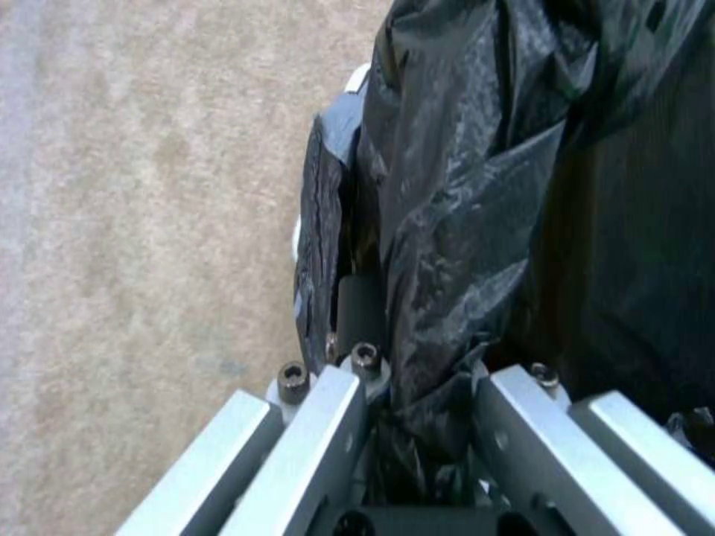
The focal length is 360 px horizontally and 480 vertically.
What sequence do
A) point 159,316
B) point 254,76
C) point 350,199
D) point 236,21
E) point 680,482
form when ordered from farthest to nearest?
1. point 236,21
2. point 254,76
3. point 159,316
4. point 350,199
5. point 680,482

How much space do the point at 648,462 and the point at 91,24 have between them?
0.85 metres

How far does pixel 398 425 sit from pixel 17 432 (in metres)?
0.45

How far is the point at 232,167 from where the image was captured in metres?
0.49

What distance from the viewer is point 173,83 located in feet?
1.86

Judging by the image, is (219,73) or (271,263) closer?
(271,263)

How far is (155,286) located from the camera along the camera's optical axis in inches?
16.59

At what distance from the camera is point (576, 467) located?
66 millimetres

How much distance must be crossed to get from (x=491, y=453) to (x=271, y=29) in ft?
2.12

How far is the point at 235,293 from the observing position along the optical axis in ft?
1.36

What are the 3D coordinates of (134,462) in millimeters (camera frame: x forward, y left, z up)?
(346, 214, -140)

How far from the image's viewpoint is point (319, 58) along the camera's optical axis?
578 mm

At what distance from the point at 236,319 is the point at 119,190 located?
0.23 metres

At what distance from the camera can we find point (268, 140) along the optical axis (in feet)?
1.67

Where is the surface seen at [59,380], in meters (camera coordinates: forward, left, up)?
(0.380, 0.314, -0.089)

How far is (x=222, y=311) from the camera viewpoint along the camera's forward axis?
406 millimetres

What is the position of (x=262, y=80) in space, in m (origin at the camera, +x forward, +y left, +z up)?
(0.561, 0.147, 0.218)

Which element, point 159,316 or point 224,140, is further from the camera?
point 224,140

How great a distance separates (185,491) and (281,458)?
0.02 meters

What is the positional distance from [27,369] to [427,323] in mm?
482

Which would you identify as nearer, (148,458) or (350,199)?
(350,199)

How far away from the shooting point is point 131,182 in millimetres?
487

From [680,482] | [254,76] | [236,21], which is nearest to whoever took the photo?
[680,482]
